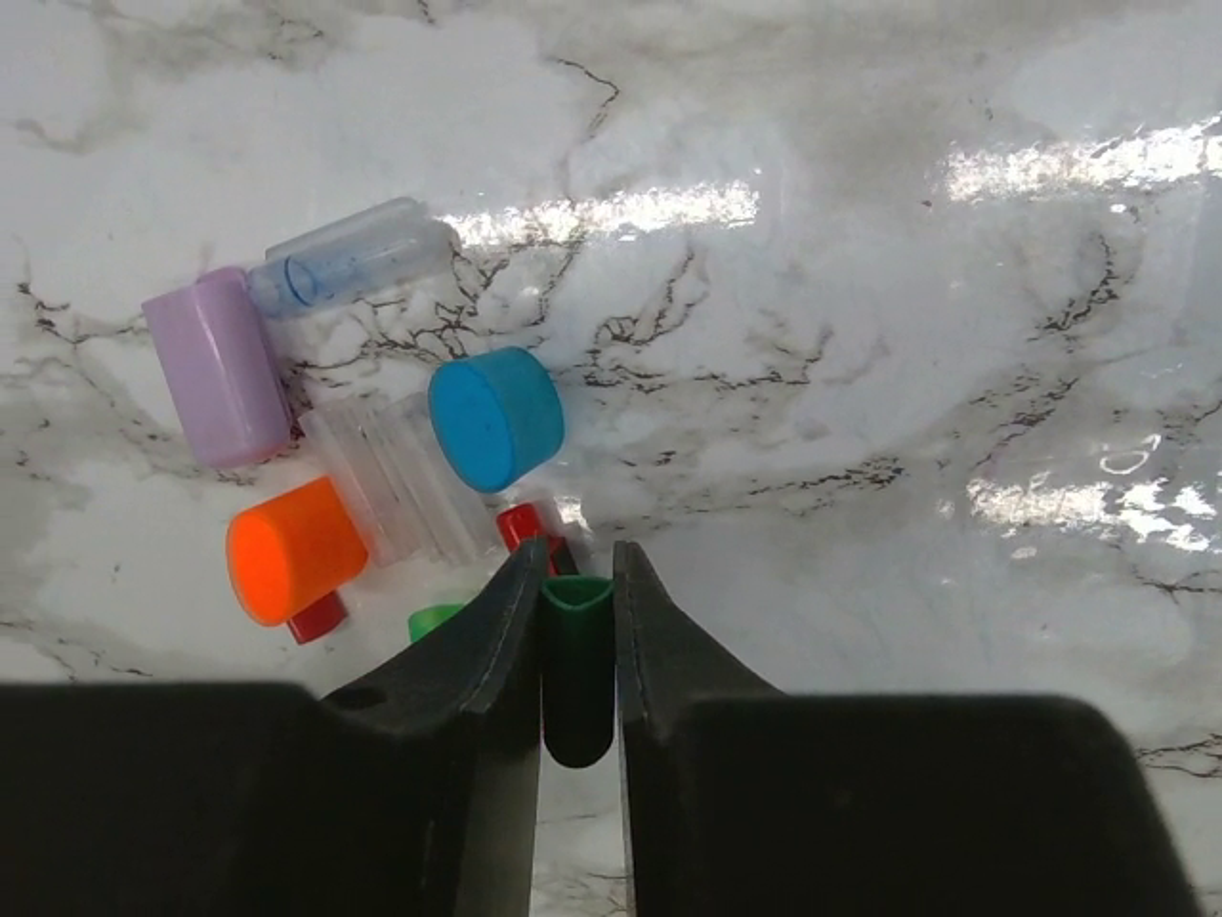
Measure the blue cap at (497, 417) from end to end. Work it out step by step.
Real span ≈ 2.4 cm
Edge pixels: (477, 357), (518, 478)
Span in pixels = sqrt((518 - 477)^2 + (478 - 357)^2) = 128 px
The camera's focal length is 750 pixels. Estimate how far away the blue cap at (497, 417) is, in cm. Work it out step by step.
Distance = focal length * real span / span in pixels = 750 * 2.4 / 128 = 14.1 cm
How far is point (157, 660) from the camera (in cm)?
20.6
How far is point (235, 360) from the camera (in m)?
0.162
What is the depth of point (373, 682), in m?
0.081
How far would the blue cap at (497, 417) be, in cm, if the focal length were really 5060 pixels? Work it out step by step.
Distance = focal length * real span / span in pixels = 5060 * 2.4 / 128 = 94.9 cm
